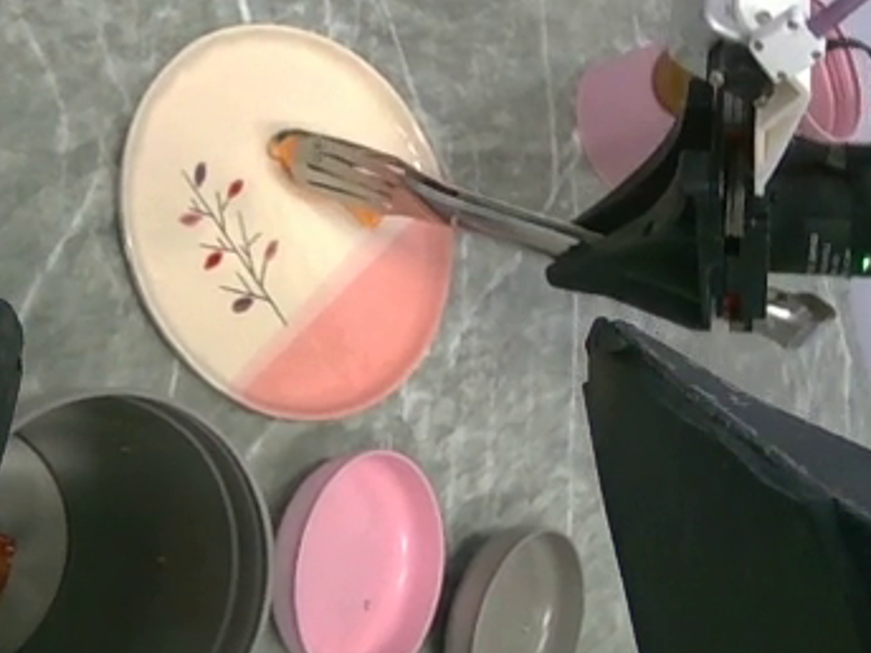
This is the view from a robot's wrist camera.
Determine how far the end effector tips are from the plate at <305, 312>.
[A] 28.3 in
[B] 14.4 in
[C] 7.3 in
B
